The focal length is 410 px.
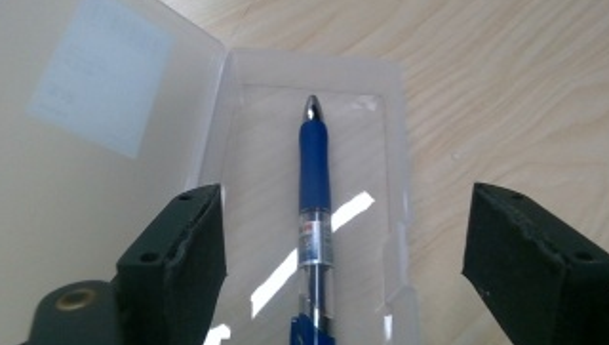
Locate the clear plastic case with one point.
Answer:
(389,149)

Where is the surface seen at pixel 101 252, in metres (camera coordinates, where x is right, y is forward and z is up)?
(-0.056, 0.114, -0.022)

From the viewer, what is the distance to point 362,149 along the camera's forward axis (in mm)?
173

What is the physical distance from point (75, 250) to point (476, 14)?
218 millimetres

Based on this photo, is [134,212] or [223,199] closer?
[134,212]

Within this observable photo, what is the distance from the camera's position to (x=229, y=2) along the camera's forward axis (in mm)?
216

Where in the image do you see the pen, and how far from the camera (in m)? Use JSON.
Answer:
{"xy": [314, 208], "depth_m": 0.146}

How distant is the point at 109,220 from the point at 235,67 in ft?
0.295

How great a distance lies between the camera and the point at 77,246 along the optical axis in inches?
4.33

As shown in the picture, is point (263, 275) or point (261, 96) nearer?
point (263, 275)

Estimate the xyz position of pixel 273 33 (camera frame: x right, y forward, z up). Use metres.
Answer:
(-0.015, 0.206, 0.068)

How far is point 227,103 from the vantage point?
0.589 ft

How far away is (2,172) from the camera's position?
103 millimetres

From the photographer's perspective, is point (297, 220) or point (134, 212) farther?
point (297, 220)

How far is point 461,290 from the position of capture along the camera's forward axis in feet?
0.476

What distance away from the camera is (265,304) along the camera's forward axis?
0.138 m

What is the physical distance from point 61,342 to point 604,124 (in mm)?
222

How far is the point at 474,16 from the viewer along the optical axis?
0.728ft

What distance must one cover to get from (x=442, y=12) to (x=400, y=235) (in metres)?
0.133
